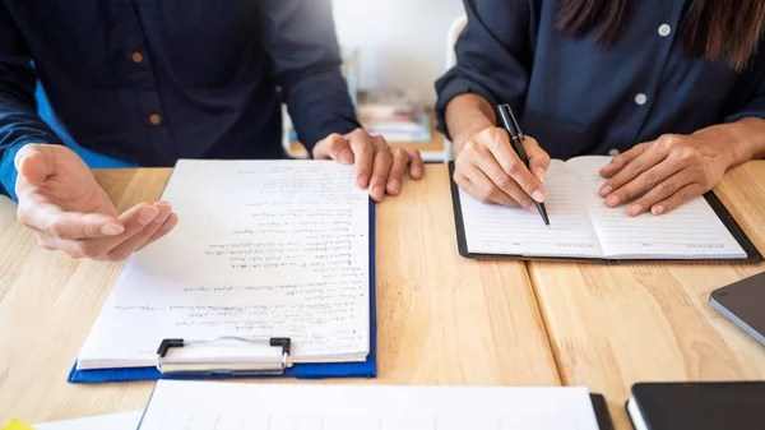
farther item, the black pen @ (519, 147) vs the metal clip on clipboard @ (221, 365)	the black pen
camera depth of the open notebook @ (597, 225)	29.4 in
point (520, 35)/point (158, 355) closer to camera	point (158, 355)
